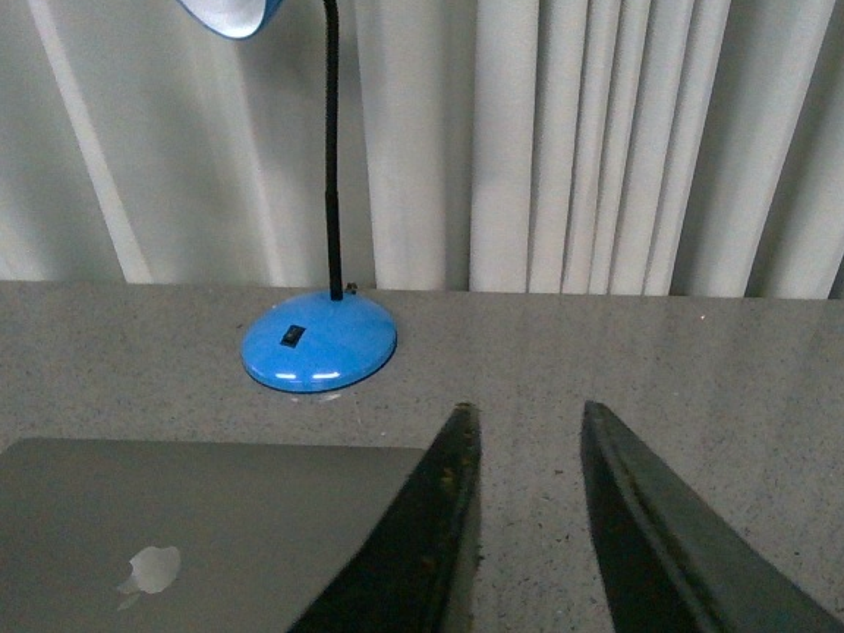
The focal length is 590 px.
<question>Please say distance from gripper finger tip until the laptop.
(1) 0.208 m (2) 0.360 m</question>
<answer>2</answer>
